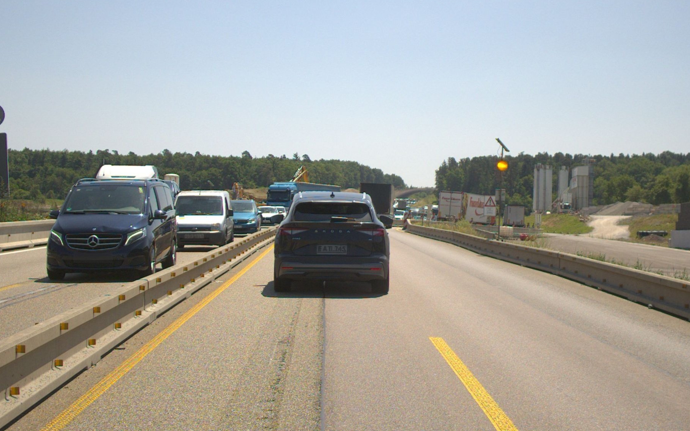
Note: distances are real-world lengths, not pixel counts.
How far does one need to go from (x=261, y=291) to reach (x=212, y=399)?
36.9 ft

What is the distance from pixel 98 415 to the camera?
9.04 metres

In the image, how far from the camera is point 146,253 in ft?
78.4

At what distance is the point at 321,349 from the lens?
12.9m

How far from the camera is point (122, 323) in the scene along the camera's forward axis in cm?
1304

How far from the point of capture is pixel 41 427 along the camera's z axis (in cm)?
858

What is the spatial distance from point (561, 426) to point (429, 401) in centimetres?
119

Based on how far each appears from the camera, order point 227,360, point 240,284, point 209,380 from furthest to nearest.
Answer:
point 240,284
point 227,360
point 209,380

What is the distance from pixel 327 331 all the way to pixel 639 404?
531 centimetres

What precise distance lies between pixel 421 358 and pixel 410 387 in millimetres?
1991

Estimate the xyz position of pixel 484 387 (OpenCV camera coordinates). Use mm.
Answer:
(1129, 1385, 10578)

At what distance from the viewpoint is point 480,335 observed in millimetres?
14676

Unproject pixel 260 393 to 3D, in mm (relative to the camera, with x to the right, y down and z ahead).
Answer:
(-651, 1367, 10076)

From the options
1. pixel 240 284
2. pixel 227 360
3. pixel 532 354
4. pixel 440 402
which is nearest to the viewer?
pixel 440 402

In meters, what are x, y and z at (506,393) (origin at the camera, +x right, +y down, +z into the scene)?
(1.27, 1.39, 10.25)

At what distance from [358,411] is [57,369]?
2422 mm

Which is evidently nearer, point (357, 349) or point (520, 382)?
point (520, 382)

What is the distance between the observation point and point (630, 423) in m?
9.02

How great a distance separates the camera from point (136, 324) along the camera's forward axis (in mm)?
13932

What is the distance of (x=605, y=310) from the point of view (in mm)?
19210

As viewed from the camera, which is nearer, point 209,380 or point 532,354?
point 209,380

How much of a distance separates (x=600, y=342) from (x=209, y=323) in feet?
15.2
